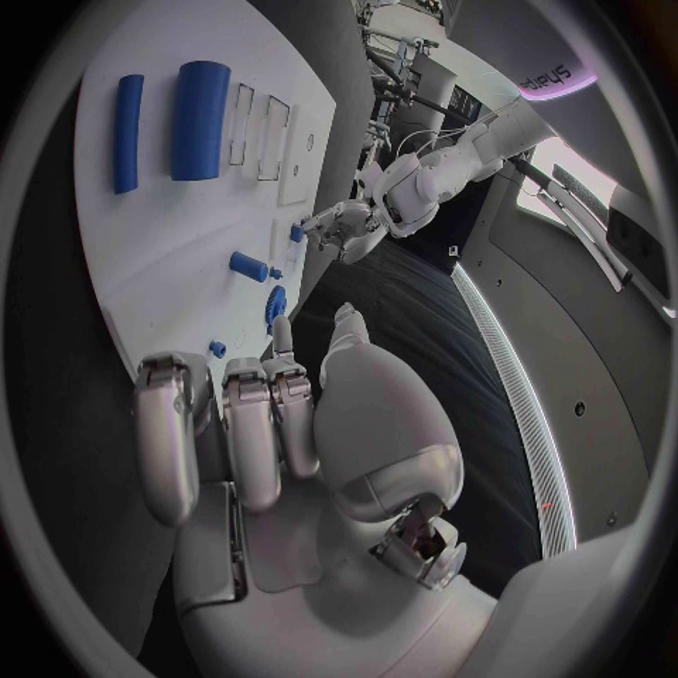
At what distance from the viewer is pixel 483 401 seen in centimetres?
102.9

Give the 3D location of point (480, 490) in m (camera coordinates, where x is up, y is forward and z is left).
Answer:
(-0.588, 0.640, -0.706)

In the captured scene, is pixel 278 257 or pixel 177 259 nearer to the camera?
pixel 177 259

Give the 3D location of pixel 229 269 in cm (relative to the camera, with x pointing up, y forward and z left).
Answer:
(5.8, 17.5, 10.9)

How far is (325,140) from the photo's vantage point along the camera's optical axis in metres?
0.282

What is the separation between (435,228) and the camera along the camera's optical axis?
246.0cm

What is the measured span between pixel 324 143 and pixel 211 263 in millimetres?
284

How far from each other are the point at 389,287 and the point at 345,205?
1355mm

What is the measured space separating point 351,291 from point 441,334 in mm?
777

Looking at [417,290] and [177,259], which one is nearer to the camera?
[177,259]

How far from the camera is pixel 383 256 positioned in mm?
2052

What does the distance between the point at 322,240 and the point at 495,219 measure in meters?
2.889

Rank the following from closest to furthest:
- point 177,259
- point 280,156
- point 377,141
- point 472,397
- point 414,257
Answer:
point 177,259
point 280,156
point 472,397
point 377,141
point 414,257

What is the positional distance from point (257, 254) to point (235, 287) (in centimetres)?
5.4

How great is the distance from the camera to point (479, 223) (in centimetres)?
219.8

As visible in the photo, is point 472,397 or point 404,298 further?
point 404,298

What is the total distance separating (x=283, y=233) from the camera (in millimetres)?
270

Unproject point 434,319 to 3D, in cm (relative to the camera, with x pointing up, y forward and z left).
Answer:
(12.8, 148.5, -85.1)

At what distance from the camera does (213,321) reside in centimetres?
17.2

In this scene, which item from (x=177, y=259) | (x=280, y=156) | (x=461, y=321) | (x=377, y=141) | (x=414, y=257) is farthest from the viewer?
(x=414, y=257)

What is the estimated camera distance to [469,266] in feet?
7.558

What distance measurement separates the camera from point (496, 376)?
1.271 m

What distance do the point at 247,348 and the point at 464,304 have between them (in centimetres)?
248.2
